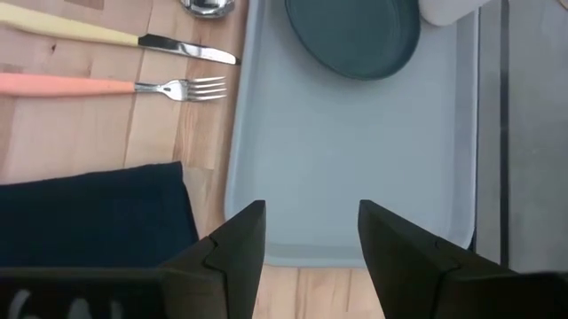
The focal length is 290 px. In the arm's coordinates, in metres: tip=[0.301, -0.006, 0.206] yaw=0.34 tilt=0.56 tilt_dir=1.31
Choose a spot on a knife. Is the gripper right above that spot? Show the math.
Knife: at (32, 21)
Spot straight below the gripper: (229, 194)
Error right in the picture ≈ -0.181 m
Error up in the picture ≈ 0.157 m
Picture right, in the arm's axes = (cos(yaw), sin(yaw)) = (cos(0.34), sin(0.34)) = (0.943, 0.333)
Picture up, in the arm's axes = (-sin(yaw), cos(yaw)) = (-0.333, 0.943)
Move = error right × picture right + error up × picture up = -0.181 × (0.943, 0.333) + 0.157 × (-0.333, 0.943) = (-0.223, 0.088) m
Target = tip + move = (0.301, -0.006) + (-0.223, 0.088) = (0.078, 0.082) m
Length of the move = √((-0.223)² + 0.088²) = 0.240 m
Lined up (within 0.02 m)? 0.240 ≥ 0.02, so no
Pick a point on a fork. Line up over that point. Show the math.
Fork: at (198, 89)
Spot straight below the gripper: (229, 194)
Error right in the picture ≈ -0.034 m
Error up in the picture ≈ 0.114 m
Picture right, in the arm's axes = (cos(yaw), sin(yaw)) = (cos(0.34), sin(0.34)) = (0.943, 0.333)
Picture up, in the arm's axes = (-sin(yaw), cos(yaw)) = (-0.333, 0.943)
Move = error right × picture right + error up × picture up = -0.034 × (0.943, 0.333) + 0.114 × (-0.333, 0.943) = (-0.070, 0.096) m
Target = tip + move = (0.301, -0.006) + (-0.070, 0.096) = (0.231, 0.090) m
Length of the move = √((-0.070)² + 0.096²) = 0.119 m
Lined up to begin with (within 0.02 m)? 0.119 ≥ 0.02, so no
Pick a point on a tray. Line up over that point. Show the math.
Tray: at (343, 141)
Spot straight below the gripper: (229, 194)
Error right in the picture ≈ 0.147 m
Error up in the picture ≈ 0.068 m
Picture right, in the arm's axes = (cos(yaw), sin(yaw)) = (cos(0.34), sin(0.34)) = (0.943, 0.333)
Picture up, in the arm's axes = (-sin(yaw), cos(yaw)) = (-0.333, 0.943)
Move = error right × picture right + error up × picture up = 0.147 × (0.943, 0.333) + 0.068 × (-0.333, 0.943) = (0.116, 0.113) m
Target = tip + move = (0.301, -0.006) + (0.116, 0.113) = (0.417, 0.107) m
Length of the move = √(0.116² + 0.113²) = 0.162 m
Lined up to begin with (within 0.02 m)? 0.162 ≥ 0.02, so no
